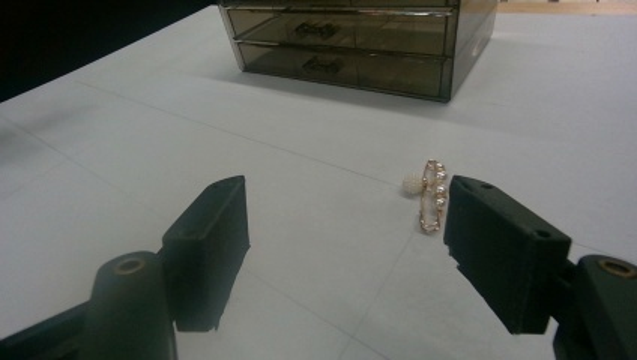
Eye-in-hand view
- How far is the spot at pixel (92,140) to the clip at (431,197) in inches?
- 12.5 in.
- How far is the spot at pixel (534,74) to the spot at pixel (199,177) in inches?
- 11.0 in.
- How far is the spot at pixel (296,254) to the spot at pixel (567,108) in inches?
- 8.3 in.
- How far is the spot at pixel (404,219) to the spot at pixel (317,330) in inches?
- 3.0 in.
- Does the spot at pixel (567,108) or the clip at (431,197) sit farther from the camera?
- The spot at pixel (567,108).
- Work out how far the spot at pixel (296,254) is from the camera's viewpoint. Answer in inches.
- 7.1 in.
